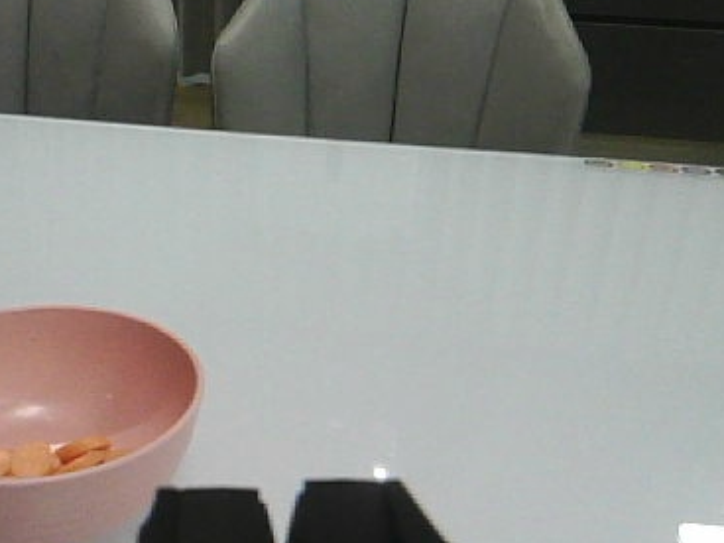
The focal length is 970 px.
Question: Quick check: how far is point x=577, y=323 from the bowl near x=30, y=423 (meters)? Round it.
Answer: Somewhere around 0.33 m.

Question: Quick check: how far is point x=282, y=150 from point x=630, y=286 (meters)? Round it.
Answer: Somewhere around 0.35 m.

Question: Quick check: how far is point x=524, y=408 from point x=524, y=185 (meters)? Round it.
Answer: Somewhere around 0.36 m.

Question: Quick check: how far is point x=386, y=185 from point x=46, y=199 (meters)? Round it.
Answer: Somewhere around 0.27 m.

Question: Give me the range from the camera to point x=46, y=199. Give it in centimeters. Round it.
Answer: 72 cm, roughly.

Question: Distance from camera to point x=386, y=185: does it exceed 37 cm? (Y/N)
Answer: Y.

